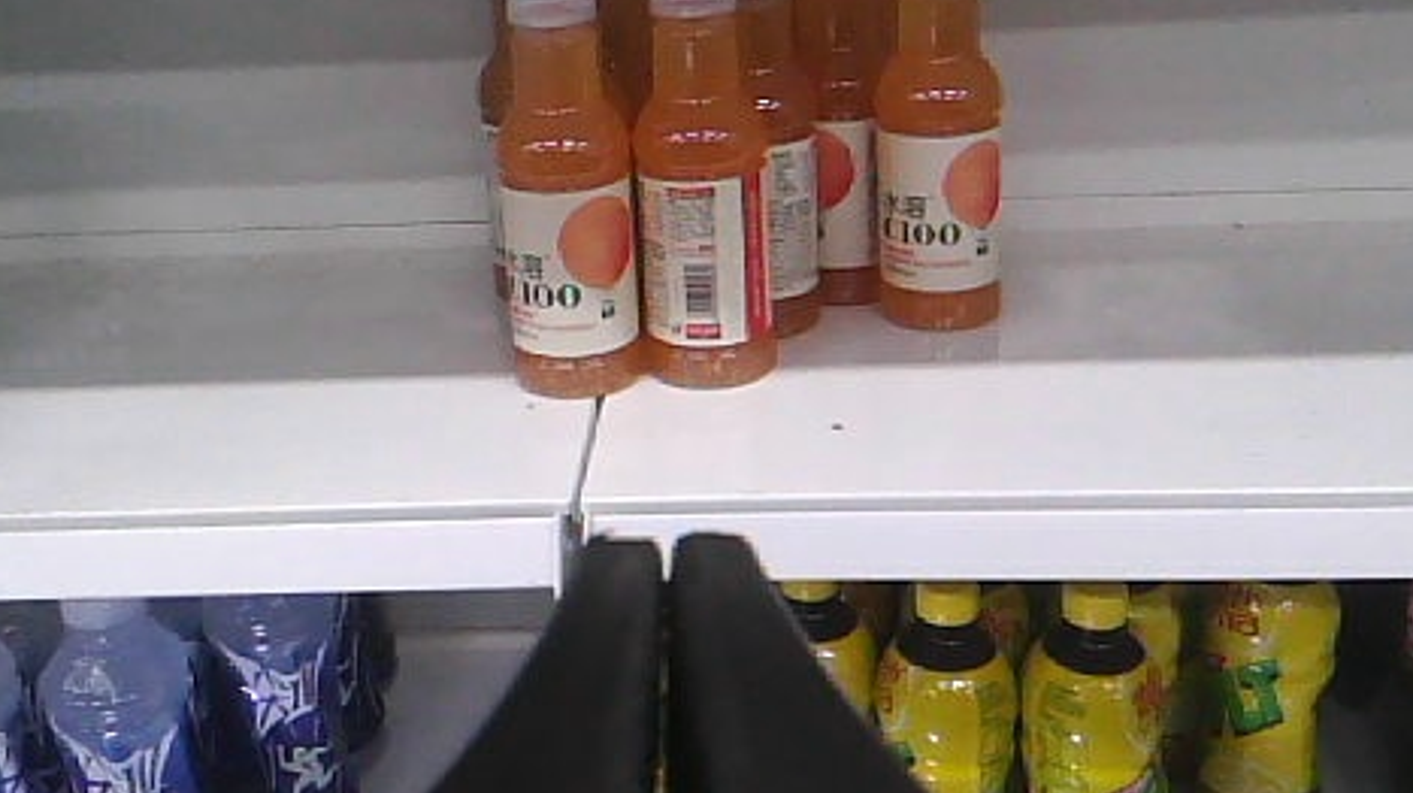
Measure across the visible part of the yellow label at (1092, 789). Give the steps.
True size ≈ 5.3 cm
Endpoints: (1033, 789), (1148, 789)
Size in pixels = 1148 - 1033 = 115 px
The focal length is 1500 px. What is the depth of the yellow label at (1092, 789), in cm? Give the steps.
Depth = focal length × true size / size in pixels = 1500 × 5.3 / 115 = 69.1 cm
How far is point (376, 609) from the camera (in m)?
0.971
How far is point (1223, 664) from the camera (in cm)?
77.8
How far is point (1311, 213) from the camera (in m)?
0.893
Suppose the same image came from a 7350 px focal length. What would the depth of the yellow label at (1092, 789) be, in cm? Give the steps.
Depth = focal length × true size / size in pixels = 7350 × 5.3 / 115 = 338.7 cm
